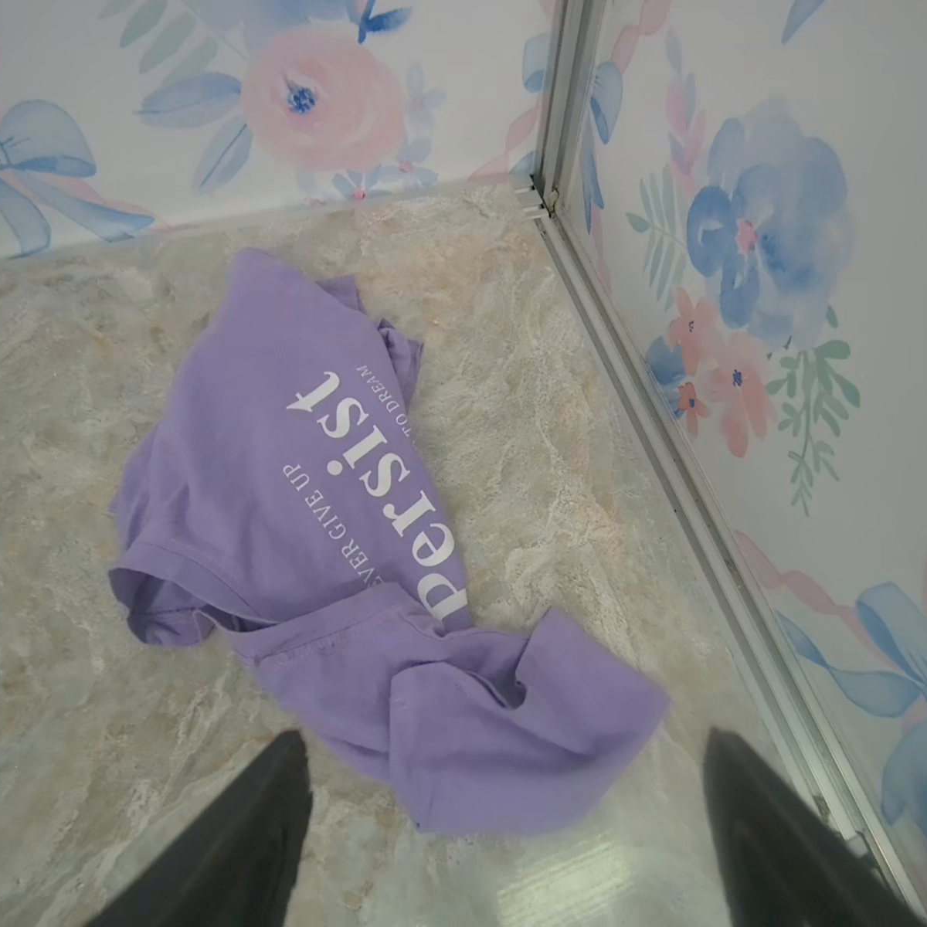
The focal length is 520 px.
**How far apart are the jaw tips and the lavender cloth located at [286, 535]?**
~0.303m

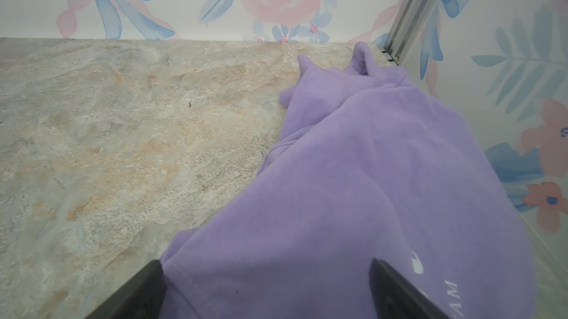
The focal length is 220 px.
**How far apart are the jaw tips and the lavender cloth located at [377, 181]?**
~0.116m

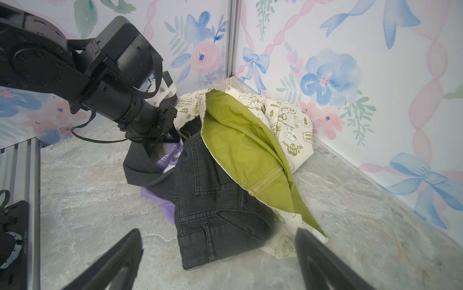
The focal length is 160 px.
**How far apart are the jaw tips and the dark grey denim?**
~0.232m

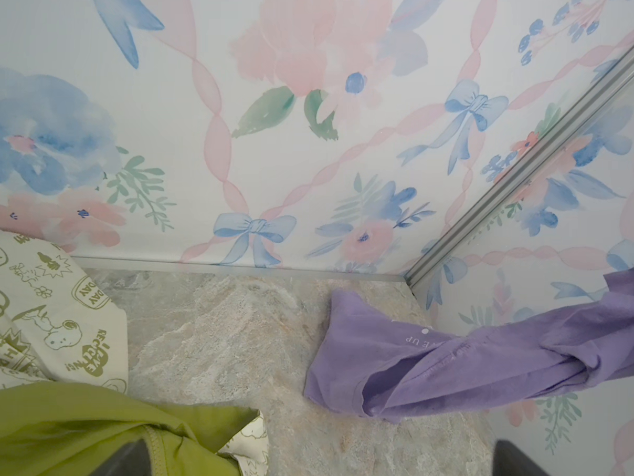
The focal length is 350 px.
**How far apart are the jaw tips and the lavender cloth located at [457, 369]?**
~0.363m

